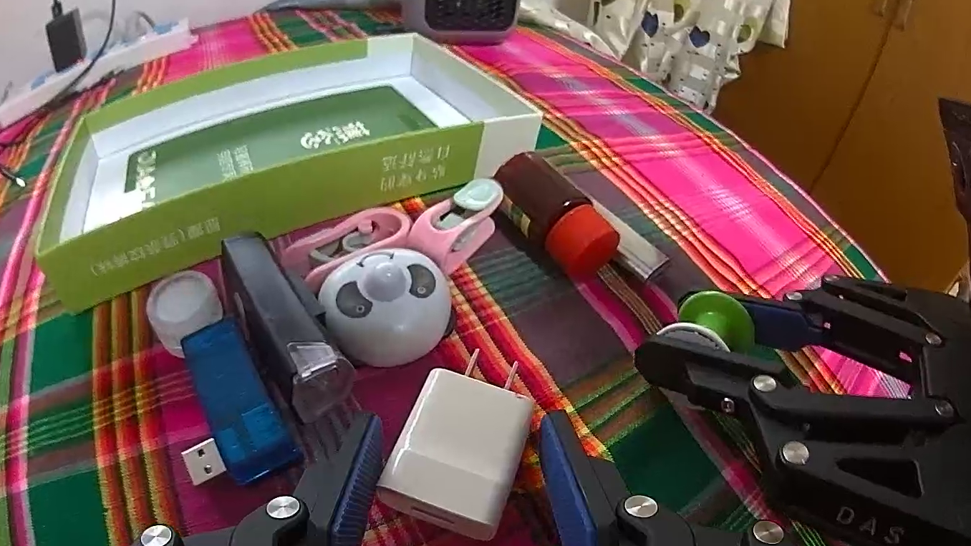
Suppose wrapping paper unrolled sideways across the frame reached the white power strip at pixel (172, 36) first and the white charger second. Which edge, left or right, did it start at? Left
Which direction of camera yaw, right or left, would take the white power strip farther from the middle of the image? Right
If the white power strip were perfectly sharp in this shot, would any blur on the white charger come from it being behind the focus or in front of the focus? In front of the focus
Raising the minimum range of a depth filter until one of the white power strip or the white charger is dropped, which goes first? The white charger
